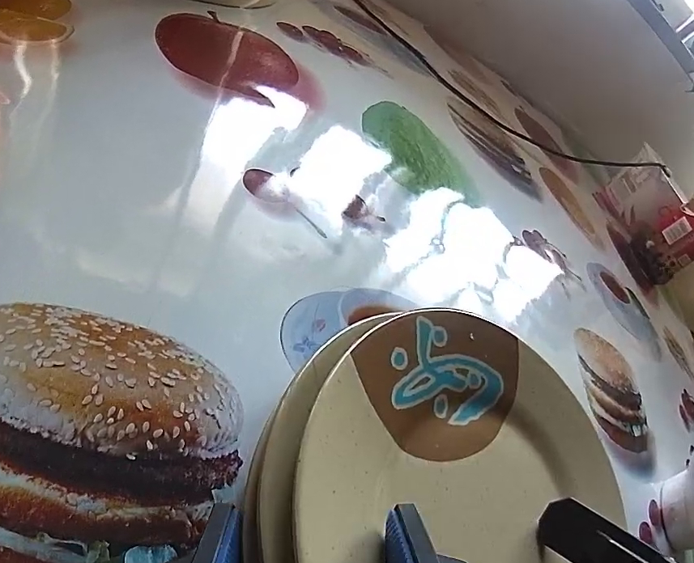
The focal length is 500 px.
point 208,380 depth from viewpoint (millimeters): 138
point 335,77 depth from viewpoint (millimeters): 294
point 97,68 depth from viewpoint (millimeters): 187
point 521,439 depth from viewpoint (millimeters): 167
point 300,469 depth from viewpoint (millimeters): 104
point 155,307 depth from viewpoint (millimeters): 142
